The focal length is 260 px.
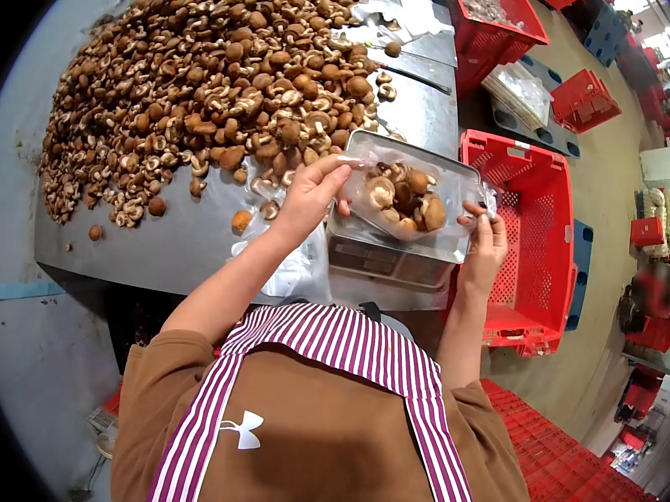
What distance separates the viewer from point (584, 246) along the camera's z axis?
1.52 metres

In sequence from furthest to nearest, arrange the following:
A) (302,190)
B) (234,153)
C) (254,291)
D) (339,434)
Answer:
(234,153) → (254,291) → (302,190) → (339,434)

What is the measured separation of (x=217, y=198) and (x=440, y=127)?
65.2 centimetres

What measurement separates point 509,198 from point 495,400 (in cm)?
131.8

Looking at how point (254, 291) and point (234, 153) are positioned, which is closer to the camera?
point (254, 291)

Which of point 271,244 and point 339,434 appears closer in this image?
point 339,434

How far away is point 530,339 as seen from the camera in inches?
22.59

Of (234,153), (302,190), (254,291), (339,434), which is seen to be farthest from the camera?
(234,153)

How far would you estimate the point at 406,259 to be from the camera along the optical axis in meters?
0.59

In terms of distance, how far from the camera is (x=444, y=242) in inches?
21.50

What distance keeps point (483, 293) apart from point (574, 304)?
8.283 ft

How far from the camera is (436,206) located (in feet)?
1.47

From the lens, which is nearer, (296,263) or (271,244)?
(271,244)

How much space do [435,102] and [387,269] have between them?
0.53 metres

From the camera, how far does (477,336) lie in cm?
34.6

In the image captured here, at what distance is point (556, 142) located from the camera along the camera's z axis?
54.89 inches

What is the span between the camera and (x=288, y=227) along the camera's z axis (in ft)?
1.00

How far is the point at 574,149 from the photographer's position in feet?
4.85

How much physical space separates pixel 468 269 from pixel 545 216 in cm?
69.4

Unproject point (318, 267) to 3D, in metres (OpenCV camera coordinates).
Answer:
(-0.040, 0.038, 0.603)

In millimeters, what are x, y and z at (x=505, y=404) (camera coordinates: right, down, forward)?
(1070, 1014, 1169)

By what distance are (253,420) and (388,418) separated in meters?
0.12

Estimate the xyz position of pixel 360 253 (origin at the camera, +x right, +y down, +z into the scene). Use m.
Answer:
(0.058, 0.006, 0.588)
